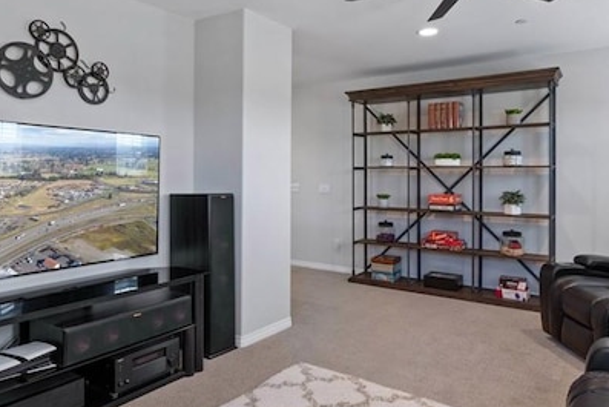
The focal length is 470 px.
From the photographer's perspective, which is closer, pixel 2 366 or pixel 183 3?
pixel 2 366

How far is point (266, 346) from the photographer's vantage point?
3.62 meters

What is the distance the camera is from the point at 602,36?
14.0 ft

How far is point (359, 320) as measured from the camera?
4252 millimetres

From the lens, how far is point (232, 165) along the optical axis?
3558 mm

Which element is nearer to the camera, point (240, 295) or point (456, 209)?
point (240, 295)

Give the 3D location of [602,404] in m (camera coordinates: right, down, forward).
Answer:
(0.94, 0.63, 1.59)

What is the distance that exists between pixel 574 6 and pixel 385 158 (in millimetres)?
2675

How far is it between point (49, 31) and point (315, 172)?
418 centimetres

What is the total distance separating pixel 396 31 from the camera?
406cm

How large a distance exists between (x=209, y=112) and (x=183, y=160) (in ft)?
1.41

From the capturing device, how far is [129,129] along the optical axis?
10.7 feet

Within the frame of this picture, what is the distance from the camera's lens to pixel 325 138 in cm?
636

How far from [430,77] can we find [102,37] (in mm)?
3893

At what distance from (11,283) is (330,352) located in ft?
6.93

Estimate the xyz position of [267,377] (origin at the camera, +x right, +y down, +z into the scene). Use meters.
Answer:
(-0.24, 1.08, 3.08)

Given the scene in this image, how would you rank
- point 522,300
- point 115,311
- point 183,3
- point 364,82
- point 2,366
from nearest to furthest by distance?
point 2,366 → point 115,311 → point 183,3 → point 522,300 → point 364,82

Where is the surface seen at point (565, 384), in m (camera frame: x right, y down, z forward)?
(1.58, 1.09, 3.04)

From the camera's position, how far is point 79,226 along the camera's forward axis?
2935mm

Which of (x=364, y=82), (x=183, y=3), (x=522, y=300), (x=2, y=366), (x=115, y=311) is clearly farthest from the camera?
(x=364, y=82)

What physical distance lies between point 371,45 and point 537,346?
9.62 ft

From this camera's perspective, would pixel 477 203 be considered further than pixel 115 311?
Yes

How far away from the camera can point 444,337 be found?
12.7ft
